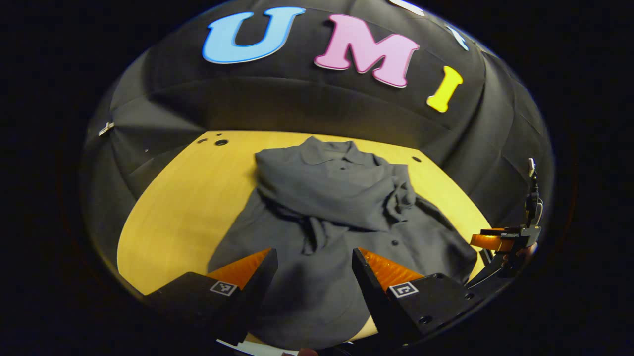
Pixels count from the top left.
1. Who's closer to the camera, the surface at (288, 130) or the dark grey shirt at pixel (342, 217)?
dark grey shirt at pixel (342, 217)
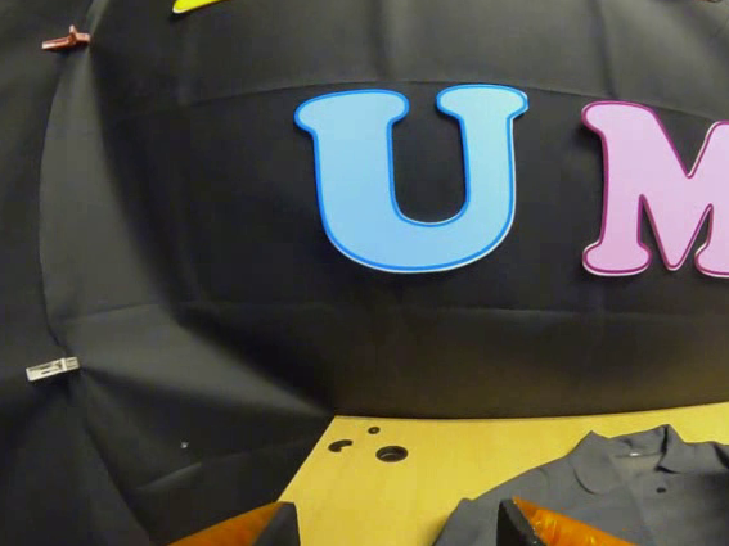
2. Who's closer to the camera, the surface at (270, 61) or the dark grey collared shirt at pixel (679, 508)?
dark grey collared shirt at pixel (679, 508)
